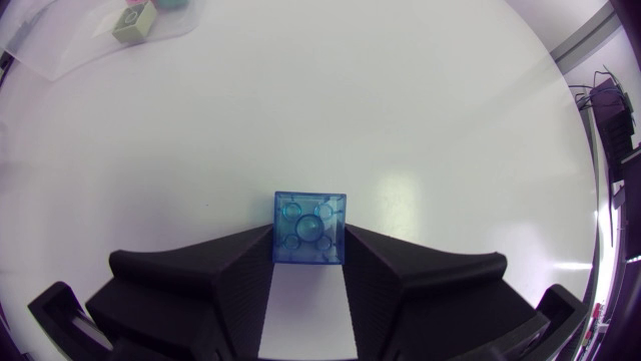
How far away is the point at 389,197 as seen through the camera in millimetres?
128

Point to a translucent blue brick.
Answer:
[311, 228]

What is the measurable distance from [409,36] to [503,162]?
0.141m

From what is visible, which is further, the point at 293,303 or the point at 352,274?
the point at 293,303

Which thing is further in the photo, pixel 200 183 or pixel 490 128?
pixel 490 128

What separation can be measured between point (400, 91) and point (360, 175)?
7.1 cm

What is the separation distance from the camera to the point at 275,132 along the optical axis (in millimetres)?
130

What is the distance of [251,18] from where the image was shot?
15.1 cm

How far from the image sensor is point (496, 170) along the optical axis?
14.5cm

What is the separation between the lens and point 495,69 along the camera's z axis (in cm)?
17.9

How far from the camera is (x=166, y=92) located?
0.421 ft

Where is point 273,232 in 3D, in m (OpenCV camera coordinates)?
(-0.016, 0.028, 0.096)

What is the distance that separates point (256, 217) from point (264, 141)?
0.042 meters

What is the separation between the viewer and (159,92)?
12.8cm

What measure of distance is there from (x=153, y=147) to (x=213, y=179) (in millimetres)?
49

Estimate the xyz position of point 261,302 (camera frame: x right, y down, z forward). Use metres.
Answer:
(-0.019, 0.051, 0.076)

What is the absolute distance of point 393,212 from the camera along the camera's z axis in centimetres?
12.6

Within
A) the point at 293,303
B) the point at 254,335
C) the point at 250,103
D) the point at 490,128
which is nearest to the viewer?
the point at 254,335
